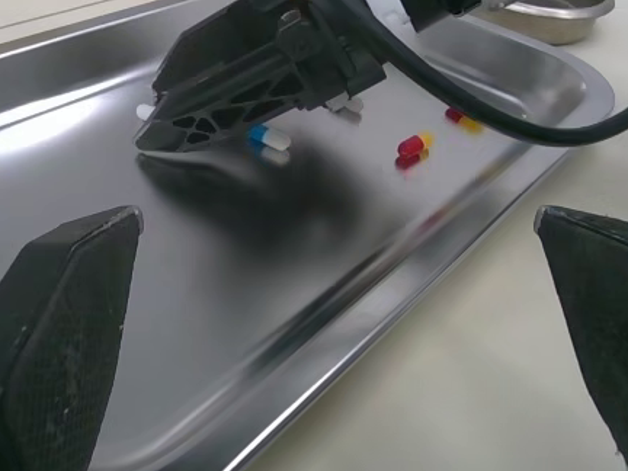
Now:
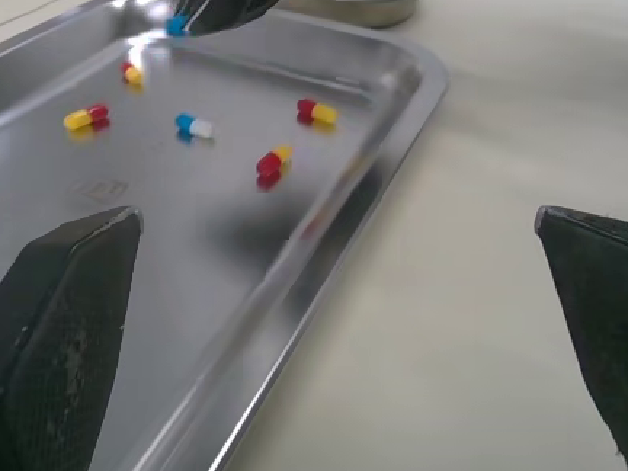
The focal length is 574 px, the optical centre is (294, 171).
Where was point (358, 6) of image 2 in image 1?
[530, 20]
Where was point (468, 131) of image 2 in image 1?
[625, 162]
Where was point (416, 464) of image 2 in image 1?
[507, 457]
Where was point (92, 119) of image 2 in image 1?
hidden
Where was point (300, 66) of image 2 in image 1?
[458, 65]
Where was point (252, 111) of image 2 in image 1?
[402, 97]
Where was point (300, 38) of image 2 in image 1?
[464, 37]
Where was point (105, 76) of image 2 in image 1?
hidden
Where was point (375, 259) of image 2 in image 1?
[501, 259]
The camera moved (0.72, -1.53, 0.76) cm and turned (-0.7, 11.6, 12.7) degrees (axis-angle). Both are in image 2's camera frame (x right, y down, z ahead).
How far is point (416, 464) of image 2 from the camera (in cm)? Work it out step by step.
Same point in image 1: (507, 457)
Lens distortion: small
Corrected for the turn = (507, 457) rotated by (0.7, -11.6, -12.7) degrees = (434, 393)
Parallax in y = 393 - 464 = -71 px
Pixels from centre = 393 - 171 = 222 px
Depth = (focal length × move down - pixels from centre × move ahead) / parallax = (574 × (-1.53) - 222 × 0.76) / (-71) = (-878.22 - 168.72) / (-71) = -1046.94 / (-71) = 14.7 cm
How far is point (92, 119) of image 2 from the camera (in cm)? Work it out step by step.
Same point in image 1: hidden, so can't triangulate
Depth ≈ 27.1 cm
